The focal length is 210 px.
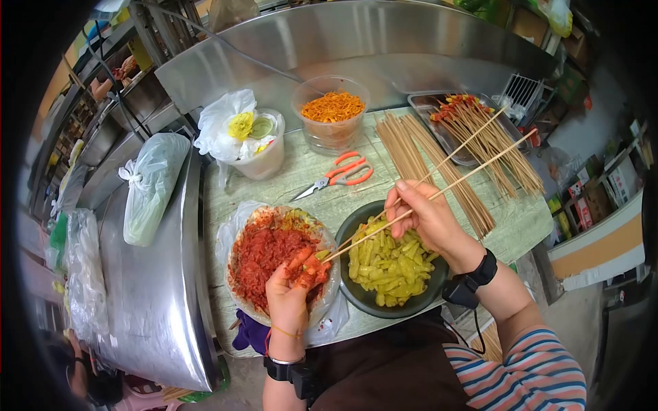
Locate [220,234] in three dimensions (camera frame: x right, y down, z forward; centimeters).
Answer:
(-25.6, 3.7, 40.3)

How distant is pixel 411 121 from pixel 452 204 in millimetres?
273

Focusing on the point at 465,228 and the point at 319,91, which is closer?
the point at 465,228

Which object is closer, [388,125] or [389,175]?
[389,175]

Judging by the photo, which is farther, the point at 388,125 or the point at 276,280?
the point at 388,125

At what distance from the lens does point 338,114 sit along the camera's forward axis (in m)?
0.413

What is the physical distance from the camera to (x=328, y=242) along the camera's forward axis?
0.359 meters

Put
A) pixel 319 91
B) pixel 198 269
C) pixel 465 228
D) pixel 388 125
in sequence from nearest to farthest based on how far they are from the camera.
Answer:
pixel 198 269
pixel 465 228
pixel 319 91
pixel 388 125

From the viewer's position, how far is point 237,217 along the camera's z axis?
425 mm

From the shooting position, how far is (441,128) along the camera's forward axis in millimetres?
558

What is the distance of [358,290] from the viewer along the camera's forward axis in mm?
376

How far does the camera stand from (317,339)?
0.334 meters

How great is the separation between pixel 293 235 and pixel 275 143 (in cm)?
20.0

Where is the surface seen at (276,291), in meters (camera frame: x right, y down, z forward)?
(-0.091, 0.106, 0.283)

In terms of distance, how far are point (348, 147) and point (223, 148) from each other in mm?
300

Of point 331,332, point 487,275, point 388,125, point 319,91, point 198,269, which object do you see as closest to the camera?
point 487,275

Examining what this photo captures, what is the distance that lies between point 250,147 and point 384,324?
0.444 meters

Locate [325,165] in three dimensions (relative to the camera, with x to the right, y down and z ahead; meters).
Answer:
(-0.032, -0.127, 0.509)

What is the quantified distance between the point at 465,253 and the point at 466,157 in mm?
391

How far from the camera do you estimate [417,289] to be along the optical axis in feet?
1.115

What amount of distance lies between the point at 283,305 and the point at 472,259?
27.2 centimetres

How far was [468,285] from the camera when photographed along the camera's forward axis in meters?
0.254

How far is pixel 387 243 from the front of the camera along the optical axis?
385 mm
